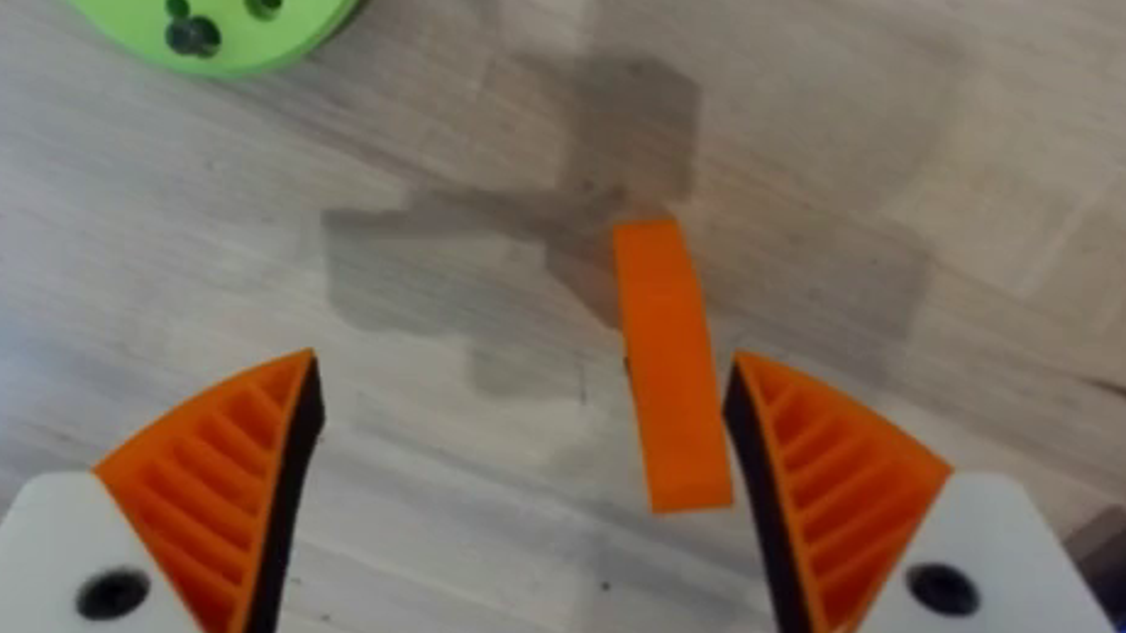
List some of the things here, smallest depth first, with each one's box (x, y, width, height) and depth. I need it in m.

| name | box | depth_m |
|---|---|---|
| black plastic part | [906, 562, 73, 56] | 0.097 |
| orange rectangular block | [613, 220, 120, 293] | 0.224 |

